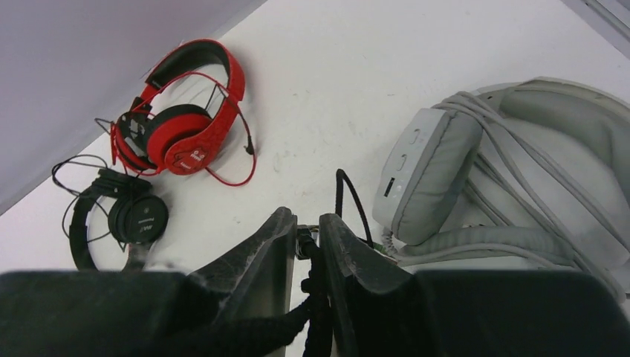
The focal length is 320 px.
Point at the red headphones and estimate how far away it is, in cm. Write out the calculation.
Location: (180, 137)
Edge pixels: (145, 170), (229, 52)
Span in pixels = sqrt((229 - 145)^2 + (170 - 52)^2) = 145 px
True span ≈ 18.4 cm
Distance = focal length * true span / span in pixels = 320 * 18.4 / 145 = 40.6 cm
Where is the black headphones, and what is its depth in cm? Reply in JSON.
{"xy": [138, 212], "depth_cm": 40.0}
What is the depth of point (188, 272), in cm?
40.8
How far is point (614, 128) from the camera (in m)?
0.23
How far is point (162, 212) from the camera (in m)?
0.43
